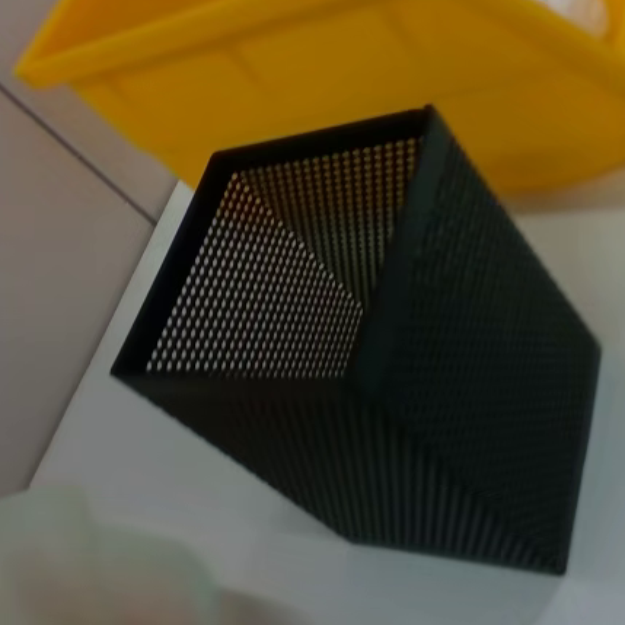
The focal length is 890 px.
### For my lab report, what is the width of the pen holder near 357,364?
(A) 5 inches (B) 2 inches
A

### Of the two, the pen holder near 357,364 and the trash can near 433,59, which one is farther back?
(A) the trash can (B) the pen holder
A

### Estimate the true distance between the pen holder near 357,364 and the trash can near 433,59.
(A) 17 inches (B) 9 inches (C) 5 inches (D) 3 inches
C

